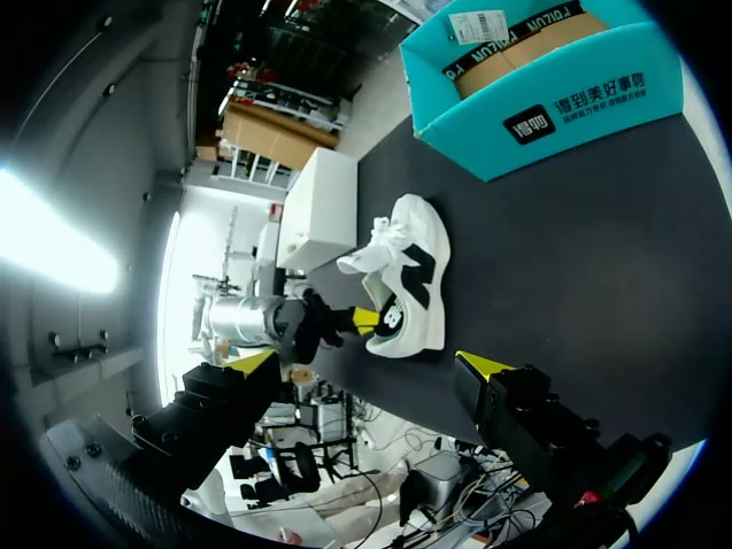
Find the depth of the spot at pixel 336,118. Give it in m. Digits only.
2.953
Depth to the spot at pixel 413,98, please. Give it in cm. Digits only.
26.8
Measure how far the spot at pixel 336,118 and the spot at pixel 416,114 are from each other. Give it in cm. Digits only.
340.0
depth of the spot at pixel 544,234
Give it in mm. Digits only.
253
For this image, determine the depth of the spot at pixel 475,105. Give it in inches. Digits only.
7.5
